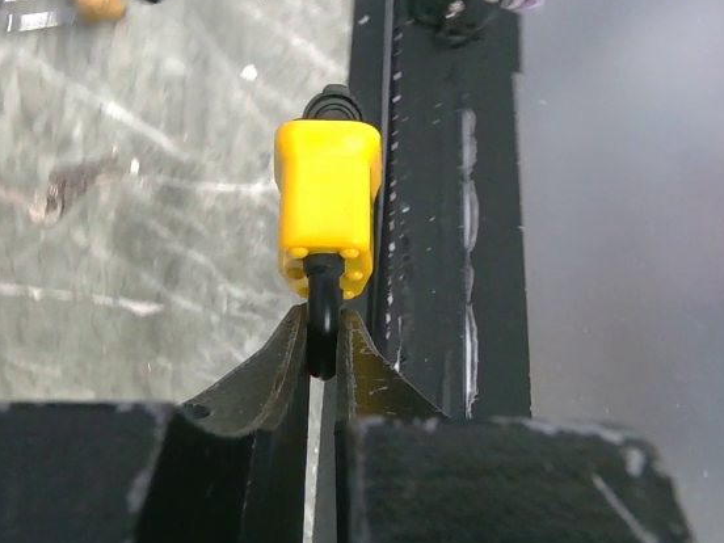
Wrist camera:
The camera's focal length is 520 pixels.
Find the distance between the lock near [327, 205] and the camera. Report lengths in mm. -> 124
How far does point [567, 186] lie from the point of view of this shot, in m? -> 0.445
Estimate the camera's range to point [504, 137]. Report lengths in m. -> 0.429
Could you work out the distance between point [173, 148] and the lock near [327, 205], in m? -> 0.235
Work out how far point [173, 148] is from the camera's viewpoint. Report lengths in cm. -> 32.2
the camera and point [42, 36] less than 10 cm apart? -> no
